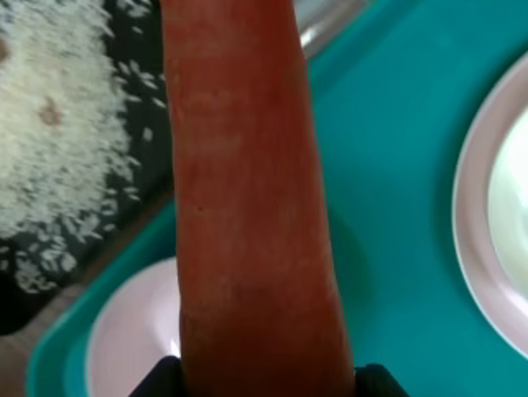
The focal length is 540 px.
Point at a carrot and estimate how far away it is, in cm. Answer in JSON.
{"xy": [262, 320], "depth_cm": 8.2}
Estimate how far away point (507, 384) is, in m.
0.28
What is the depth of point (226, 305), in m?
0.08
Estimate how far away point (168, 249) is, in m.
0.28
